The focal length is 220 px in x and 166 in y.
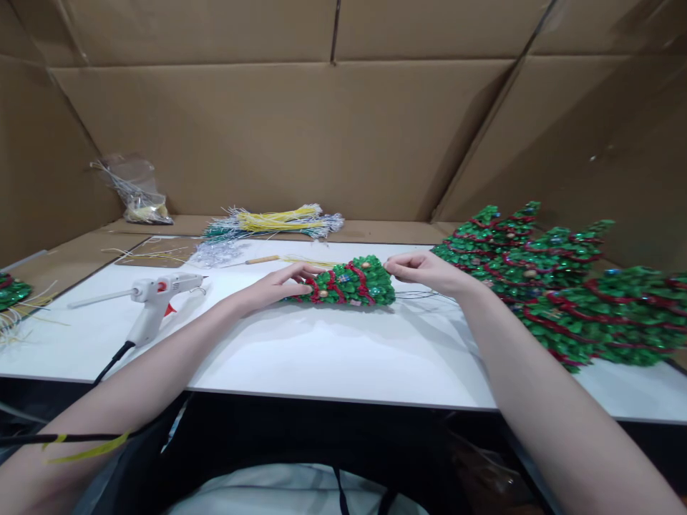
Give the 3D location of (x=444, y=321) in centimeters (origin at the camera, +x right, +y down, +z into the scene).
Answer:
(14.0, 12.5, 37.7)

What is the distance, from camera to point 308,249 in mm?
516

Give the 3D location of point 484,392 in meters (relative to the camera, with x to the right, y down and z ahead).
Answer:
(0.143, 0.191, 0.286)

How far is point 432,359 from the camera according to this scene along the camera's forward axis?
312 mm

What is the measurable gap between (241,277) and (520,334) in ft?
1.267

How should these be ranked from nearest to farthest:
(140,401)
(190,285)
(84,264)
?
(140,401) < (190,285) < (84,264)

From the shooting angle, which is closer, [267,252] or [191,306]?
[191,306]

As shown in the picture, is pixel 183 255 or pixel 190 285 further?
pixel 183 255

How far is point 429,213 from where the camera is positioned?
0.730m

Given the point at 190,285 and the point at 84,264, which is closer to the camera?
the point at 190,285

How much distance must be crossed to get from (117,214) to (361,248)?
2.374ft

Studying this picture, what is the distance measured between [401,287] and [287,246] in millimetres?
264

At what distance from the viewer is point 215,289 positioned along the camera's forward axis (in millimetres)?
351

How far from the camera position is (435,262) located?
0.330m

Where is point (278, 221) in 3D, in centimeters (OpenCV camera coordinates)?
(-16.5, -12.3, 55.0)

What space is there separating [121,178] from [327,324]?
0.744 m

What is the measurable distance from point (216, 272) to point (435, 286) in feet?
1.194

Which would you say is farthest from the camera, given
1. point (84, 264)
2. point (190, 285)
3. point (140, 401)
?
point (84, 264)

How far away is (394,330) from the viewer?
0.343 meters

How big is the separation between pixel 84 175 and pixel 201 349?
0.685 metres

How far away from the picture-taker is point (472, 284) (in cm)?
31.1

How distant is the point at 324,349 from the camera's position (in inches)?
11.43

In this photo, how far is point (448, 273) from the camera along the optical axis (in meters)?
0.319
